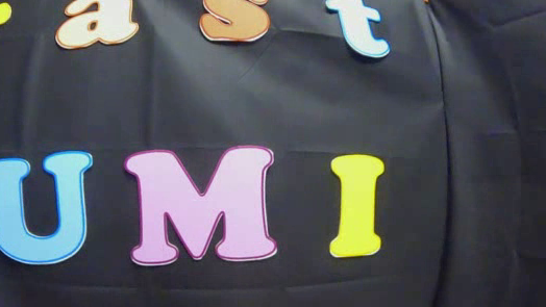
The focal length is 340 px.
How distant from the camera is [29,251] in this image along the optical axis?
2.327 ft

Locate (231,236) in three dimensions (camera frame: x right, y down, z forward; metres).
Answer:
(-0.103, 0.242, 0.840)

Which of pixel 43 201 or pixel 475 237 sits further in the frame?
pixel 475 237

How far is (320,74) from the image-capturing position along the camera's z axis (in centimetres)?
101.8

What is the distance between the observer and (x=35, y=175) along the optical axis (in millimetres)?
761

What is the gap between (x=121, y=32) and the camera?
90.5 centimetres

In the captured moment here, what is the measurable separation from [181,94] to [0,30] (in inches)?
28.79

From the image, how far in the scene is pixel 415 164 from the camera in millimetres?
1035

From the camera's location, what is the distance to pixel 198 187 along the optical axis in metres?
0.853

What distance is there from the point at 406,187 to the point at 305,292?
0.480 metres

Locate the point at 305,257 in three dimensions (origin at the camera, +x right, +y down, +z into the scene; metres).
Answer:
(0.093, 0.316, 0.873)

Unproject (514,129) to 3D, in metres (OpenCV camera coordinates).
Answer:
(0.829, -0.141, 0.962)

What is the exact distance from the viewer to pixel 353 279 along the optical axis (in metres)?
0.895

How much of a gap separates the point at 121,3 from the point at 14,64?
0.400m

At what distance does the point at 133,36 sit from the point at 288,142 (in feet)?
1.889

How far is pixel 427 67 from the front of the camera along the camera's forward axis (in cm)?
115.5

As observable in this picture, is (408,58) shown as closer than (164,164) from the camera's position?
No

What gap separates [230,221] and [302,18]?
0.775 m

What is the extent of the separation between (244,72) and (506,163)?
2.970 feet

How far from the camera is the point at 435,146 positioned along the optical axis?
1076 mm
